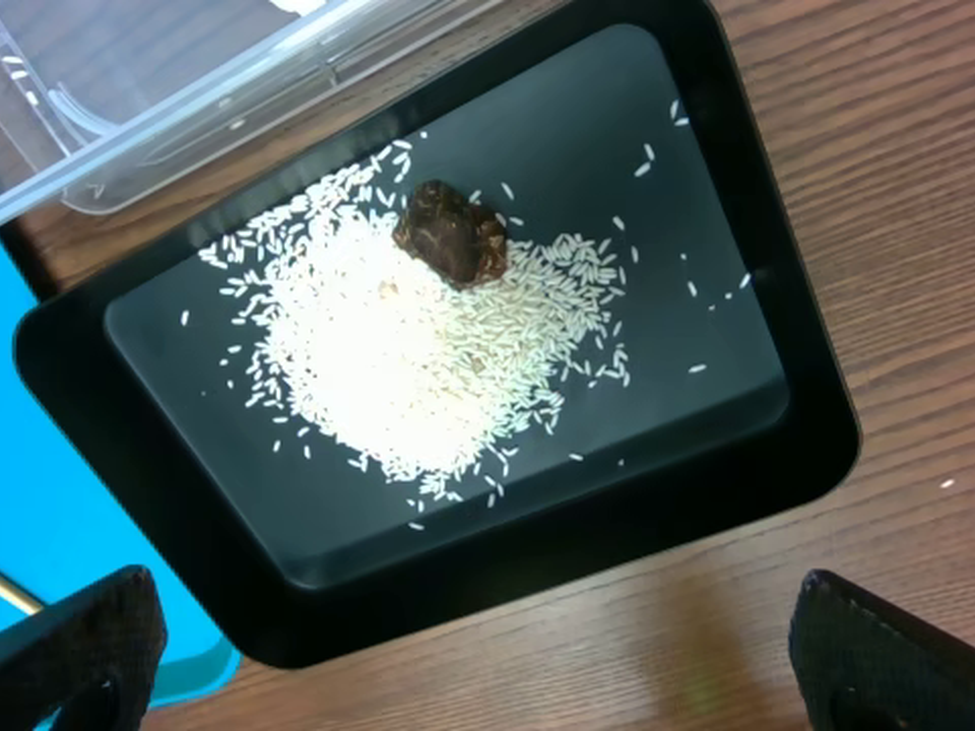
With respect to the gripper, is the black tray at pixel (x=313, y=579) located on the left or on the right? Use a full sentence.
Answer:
To grasp the black tray at pixel (x=313, y=579), the jaws have to slide left.
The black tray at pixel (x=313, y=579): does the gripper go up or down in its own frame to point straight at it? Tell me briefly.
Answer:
Move the gripper down.
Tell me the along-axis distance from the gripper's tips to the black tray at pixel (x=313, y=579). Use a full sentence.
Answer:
The remaining forward travel before the fingers are even with the black tray at pixel (x=313, y=579) is 0.179 meters.
